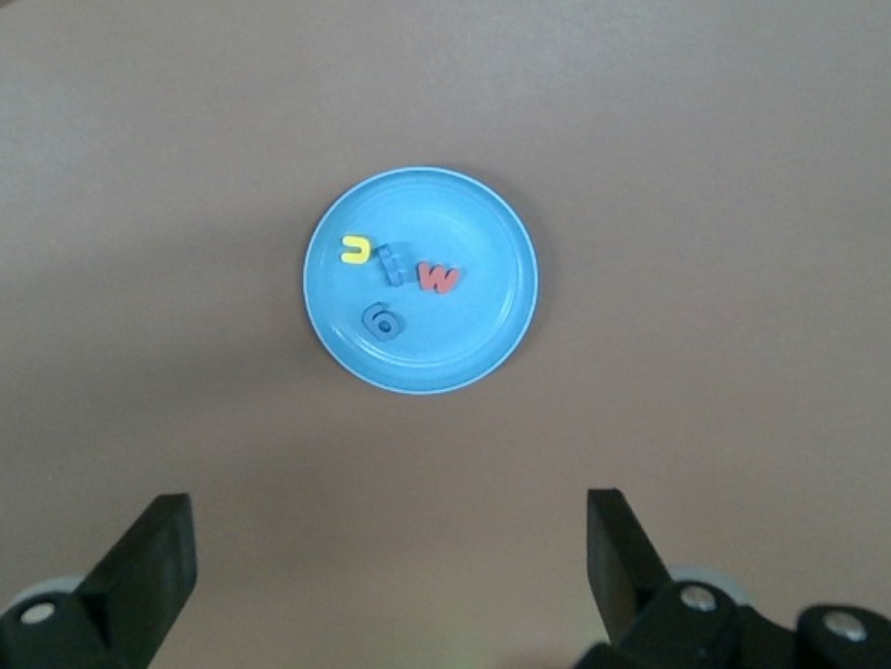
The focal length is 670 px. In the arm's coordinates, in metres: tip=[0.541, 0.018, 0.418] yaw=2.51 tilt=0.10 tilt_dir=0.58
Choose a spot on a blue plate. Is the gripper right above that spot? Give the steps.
Blue plate: pixel (419, 273)
Spot straight below the gripper: (435, 227)
Error right in the picture: about -0.014 m
Error up in the picture: about -0.040 m
Picture right, in the arm's axes = (cos(yaw), sin(yaw)) = (cos(2.51), sin(2.51)) = (-0.807, 0.590)
Picture up, in the arm's axes = (-sin(yaw), cos(yaw)) = (-0.590, -0.807)
Move = error right * picture right + error up * picture up = -0.014 * (-0.807, 0.590) + (-0.040) * (-0.590, -0.807) = (0.035, 0.024) m
Goal = tip + move = (0.541, 0.018) + (0.035, 0.024) = (0.576, 0.042) m
Distance to move = sqrt(0.035^2 + 0.024^2) = 0.042 m
Lined up (within 0.02 m)? 0.042 >= 0.02, so no
